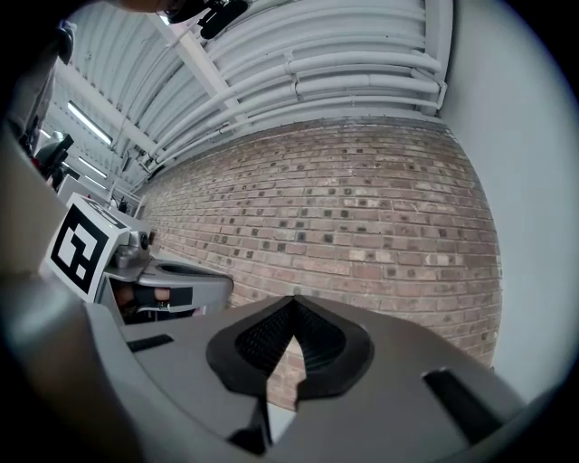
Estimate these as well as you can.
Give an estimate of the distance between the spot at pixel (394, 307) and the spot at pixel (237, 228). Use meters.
0.813m
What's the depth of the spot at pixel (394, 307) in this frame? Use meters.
0.389m
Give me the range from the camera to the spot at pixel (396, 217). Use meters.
0.494m
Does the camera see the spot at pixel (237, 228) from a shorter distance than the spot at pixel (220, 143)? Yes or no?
Yes
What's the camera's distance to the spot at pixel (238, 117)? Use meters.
0.947m
